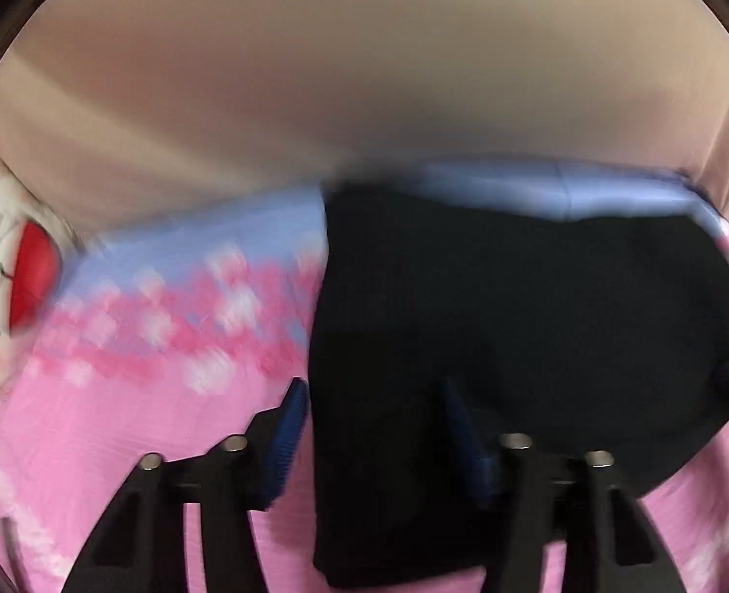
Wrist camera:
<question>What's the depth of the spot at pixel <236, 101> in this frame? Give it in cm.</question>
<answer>19.1 cm.</answer>
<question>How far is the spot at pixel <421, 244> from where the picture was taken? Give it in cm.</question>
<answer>17.8 cm.</answer>
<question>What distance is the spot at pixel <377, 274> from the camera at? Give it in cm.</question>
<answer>17.6 cm.</answer>
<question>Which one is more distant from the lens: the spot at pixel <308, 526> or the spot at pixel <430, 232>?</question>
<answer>The spot at pixel <430, 232>.</answer>
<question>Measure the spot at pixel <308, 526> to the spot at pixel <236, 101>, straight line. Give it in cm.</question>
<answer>28.5 cm.</answer>
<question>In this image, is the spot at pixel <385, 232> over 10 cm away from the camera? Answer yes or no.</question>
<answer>Yes.</answer>
